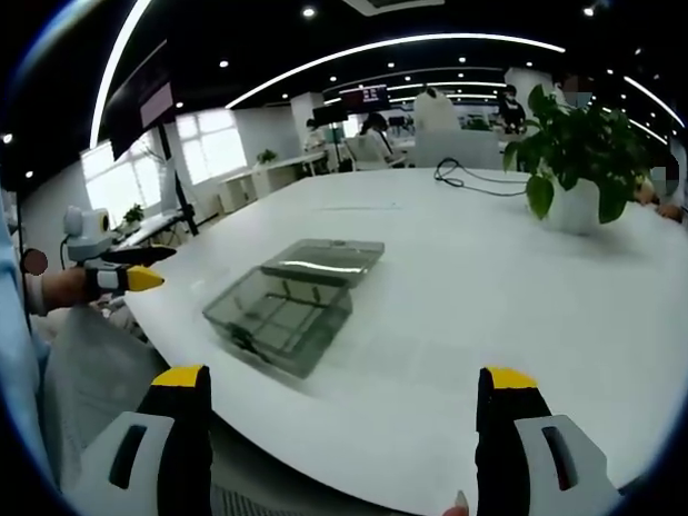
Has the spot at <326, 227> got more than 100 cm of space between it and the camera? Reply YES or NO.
NO
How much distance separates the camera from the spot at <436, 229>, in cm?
The depth of the spot at <436, 229> is 43.7 cm.
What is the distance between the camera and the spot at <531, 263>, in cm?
The spot at <531, 263> has a depth from the camera of 28.1 cm.
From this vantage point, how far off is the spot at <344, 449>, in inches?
The spot at <344, 449> sits 5.4 in from the camera.
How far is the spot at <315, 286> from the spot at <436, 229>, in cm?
The direct distance between the spot at <315, 286> and the spot at <436, 229> works out to 27.6 cm.
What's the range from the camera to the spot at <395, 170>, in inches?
The spot at <395, 170> has a depth from the camera of 42.6 in.
